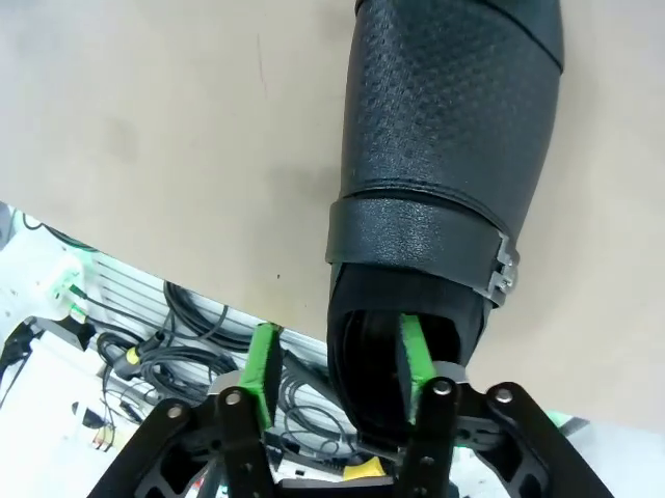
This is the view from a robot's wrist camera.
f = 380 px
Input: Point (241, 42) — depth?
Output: 165mm.
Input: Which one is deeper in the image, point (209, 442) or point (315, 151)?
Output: Point (315, 151).
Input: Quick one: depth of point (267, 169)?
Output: 208mm.
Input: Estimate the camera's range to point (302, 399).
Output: 627mm.
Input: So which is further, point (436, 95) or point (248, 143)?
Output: Point (248, 143).
